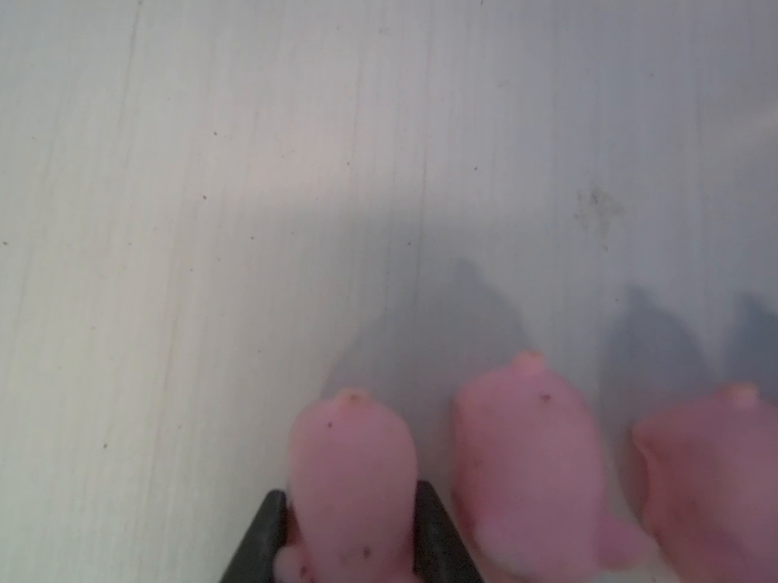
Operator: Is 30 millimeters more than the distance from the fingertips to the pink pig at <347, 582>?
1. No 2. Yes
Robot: 2. Yes
